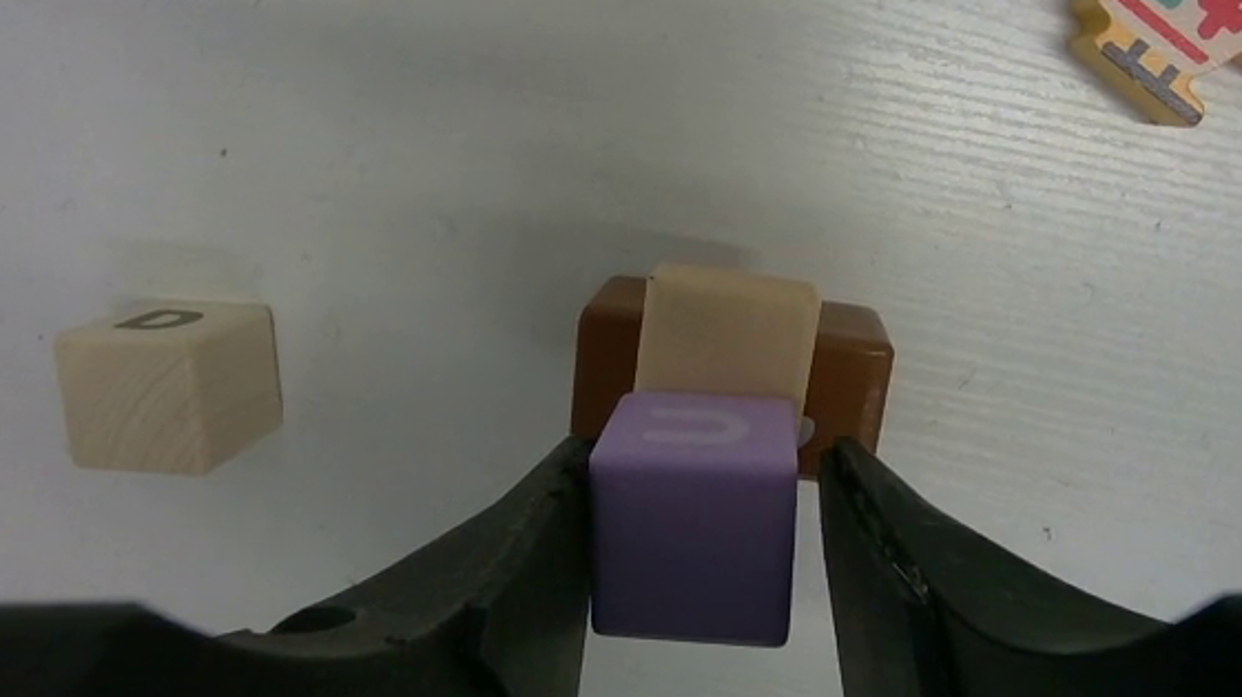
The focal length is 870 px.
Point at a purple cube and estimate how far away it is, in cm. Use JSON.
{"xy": [691, 467], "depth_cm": 12.2}
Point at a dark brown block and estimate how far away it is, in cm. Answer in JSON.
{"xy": [853, 355], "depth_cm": 16.2}
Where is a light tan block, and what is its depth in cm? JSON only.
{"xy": [169, 383], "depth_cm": 17.3}
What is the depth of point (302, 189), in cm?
19.2
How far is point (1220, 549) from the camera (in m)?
0.197
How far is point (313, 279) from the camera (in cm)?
19.7
